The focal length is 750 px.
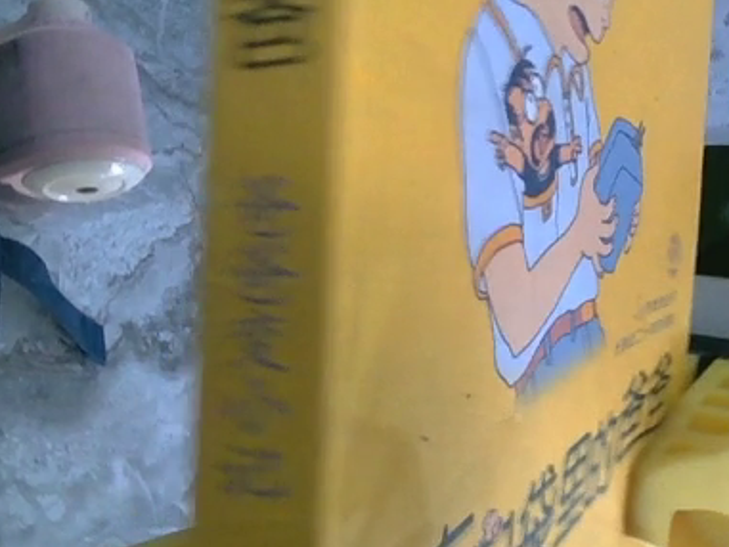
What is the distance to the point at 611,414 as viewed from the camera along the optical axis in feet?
0.434

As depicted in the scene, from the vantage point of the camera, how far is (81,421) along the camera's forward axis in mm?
388

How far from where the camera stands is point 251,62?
0.198ft

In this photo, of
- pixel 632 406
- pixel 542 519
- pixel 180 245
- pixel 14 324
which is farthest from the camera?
pixel 180 245

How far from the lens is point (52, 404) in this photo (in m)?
0.374

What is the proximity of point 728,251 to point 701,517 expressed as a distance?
149 millimetres

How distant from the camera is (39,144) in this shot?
1.031 feet

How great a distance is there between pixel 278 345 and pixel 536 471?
58 millimetres

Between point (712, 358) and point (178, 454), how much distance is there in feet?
1.090

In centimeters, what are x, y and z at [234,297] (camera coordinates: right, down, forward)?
(-1.0, 0.2, 6.1)

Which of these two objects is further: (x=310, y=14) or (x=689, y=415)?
(x=689, y=415)

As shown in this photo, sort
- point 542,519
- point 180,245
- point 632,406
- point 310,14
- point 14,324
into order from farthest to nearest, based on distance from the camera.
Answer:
1. point 180,245
2. point 14,324
3. point 632,406
4. point 542,519
5. point 310,14

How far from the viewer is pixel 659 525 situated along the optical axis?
0.493 ft

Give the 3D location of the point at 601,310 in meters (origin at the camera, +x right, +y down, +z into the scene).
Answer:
(0.040, 0.006, 0.123)

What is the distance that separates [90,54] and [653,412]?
0.275 meters

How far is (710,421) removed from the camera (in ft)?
0.535

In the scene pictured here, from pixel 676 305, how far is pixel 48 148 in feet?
0.830

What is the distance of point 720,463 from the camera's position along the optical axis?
0.150m

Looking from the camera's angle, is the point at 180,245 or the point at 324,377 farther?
the point at 180,245

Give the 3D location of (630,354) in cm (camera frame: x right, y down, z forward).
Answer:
(5.1, 1.6, 13.9)

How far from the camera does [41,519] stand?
35.1 centimetres

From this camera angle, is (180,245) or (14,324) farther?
(180,245)

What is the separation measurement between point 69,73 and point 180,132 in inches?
8.50
